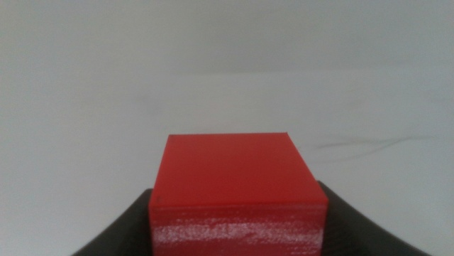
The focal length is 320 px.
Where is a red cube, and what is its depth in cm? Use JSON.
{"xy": [238, 201], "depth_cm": 9.0}
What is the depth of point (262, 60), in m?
0.197
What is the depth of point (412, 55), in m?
0.199
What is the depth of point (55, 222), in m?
0.218
